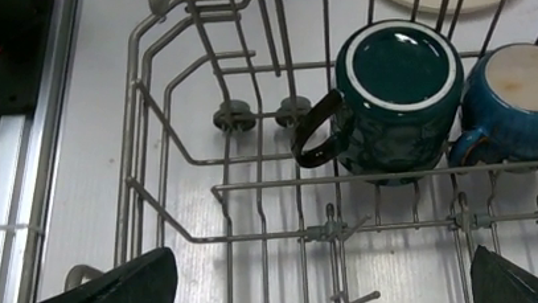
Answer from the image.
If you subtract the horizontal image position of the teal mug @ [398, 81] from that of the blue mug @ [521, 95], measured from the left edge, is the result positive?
yes

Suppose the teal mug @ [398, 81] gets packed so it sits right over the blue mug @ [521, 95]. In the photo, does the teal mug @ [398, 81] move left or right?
right

